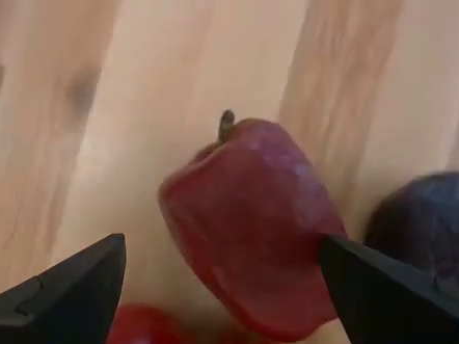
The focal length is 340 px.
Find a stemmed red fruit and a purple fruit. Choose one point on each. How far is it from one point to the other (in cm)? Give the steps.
Stemmed red fruit: at (250, 244), depth ≈ 11.1 cm
Purple fruit: at (456, 234), depth ≈ 12.1 cm
Gap in the image plane ≈ 7.6 cm
Depth gap = 12.1 − 11.1 = 1.0 cm
Total distance = √(gap in the image plane² + depth gap²) = √(7.6² + 1.0²) = 7.7 cm
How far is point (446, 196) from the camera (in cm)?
12.6
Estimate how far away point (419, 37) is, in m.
0.17
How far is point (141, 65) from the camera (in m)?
0.16
